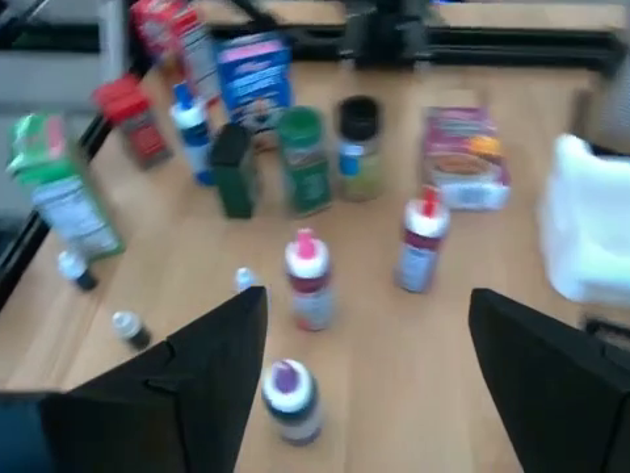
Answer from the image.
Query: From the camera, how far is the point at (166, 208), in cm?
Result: 47.3 centimetres
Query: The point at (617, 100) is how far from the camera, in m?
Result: 0.427 metres
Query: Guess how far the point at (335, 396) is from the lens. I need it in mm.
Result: 340 millimetres
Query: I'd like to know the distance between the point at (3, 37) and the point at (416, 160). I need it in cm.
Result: 67.3 centimetres
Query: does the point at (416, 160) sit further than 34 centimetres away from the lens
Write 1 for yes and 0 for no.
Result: 1
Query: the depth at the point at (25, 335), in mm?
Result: 391 millimetres
